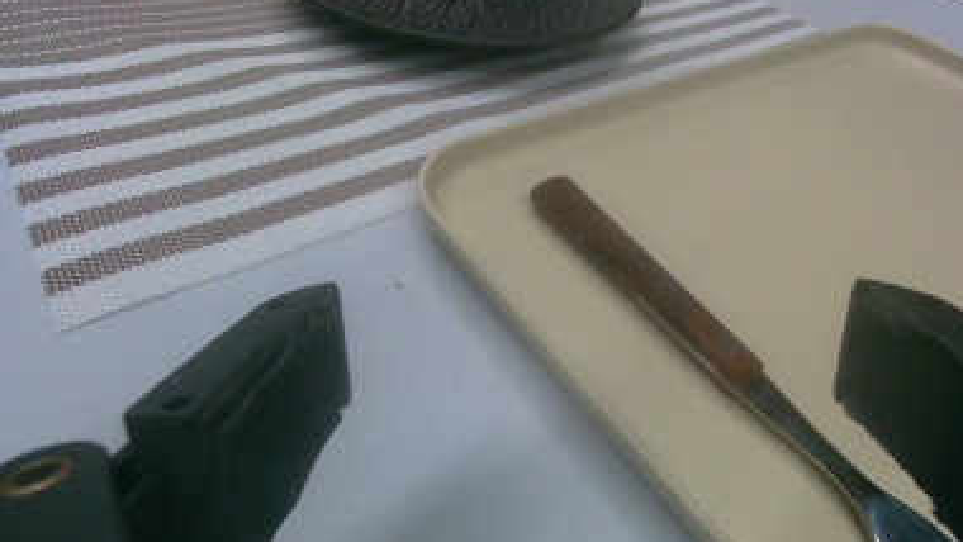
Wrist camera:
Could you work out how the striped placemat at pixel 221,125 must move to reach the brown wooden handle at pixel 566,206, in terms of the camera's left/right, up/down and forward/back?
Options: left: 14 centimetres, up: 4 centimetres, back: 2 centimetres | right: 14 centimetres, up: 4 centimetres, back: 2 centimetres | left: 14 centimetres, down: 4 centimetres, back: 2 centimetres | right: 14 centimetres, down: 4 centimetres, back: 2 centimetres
right: 14 centimetres, down: 4 centimetres, back: 2 centimetres
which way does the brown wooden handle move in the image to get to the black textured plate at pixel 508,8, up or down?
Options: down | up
up
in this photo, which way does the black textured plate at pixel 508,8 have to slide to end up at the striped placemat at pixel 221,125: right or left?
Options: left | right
left
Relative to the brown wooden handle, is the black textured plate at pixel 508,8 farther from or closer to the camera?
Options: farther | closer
farther
